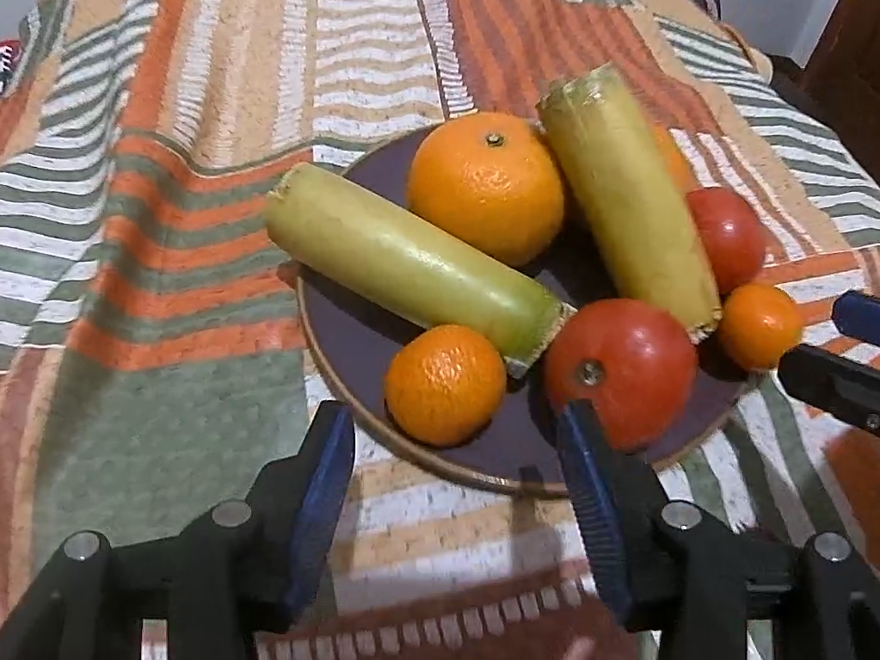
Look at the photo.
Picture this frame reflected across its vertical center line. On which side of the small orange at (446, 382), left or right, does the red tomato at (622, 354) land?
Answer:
left
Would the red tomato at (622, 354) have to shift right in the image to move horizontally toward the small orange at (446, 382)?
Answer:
no
